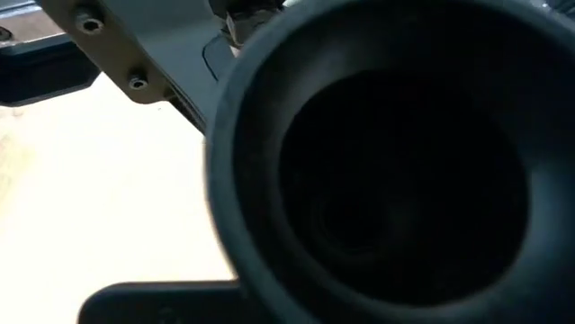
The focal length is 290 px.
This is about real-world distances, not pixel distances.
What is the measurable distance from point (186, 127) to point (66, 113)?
0.142 metres

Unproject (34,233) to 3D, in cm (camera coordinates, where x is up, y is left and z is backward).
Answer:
(-7.1, 25.1, -28.7)

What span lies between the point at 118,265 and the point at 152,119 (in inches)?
7.65

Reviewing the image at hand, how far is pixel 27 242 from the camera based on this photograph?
0.922 ft

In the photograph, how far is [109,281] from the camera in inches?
11.54

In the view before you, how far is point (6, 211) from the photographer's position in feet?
0.940

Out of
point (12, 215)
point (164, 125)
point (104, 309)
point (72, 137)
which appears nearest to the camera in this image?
point (104, 309)

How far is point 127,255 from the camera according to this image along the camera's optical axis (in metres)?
0.311

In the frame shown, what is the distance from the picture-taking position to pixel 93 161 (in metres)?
0.343

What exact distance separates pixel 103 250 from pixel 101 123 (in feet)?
0.531

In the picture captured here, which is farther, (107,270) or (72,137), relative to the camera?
(72,137)

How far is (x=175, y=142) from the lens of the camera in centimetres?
40.0

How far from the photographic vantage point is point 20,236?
0.923 feet

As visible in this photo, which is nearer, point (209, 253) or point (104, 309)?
point (104, 309)

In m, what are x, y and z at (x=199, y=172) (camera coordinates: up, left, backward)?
(-0.014, 0.119, -0.394)

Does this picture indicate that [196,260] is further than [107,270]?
Yes

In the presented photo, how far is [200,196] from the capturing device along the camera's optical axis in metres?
0.378

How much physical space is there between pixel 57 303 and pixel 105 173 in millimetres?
140

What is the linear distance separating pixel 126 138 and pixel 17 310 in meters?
0.203

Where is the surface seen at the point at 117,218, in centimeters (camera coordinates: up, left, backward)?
(-6.3, 19.1, -32.5)

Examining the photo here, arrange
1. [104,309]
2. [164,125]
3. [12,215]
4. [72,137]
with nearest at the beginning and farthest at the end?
[104,309]
[12,215]
[72,137]
[164,125]

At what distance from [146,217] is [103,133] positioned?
12.3cm

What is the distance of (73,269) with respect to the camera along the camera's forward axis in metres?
0.285
